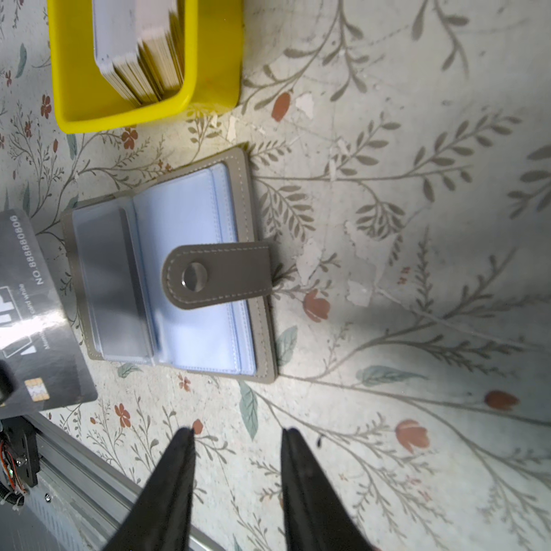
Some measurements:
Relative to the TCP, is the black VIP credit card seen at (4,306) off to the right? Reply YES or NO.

NO

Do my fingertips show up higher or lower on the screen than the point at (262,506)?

higher

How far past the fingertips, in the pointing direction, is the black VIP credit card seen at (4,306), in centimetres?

4.9 centimetres

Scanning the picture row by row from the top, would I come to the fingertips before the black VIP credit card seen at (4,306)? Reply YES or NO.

NO

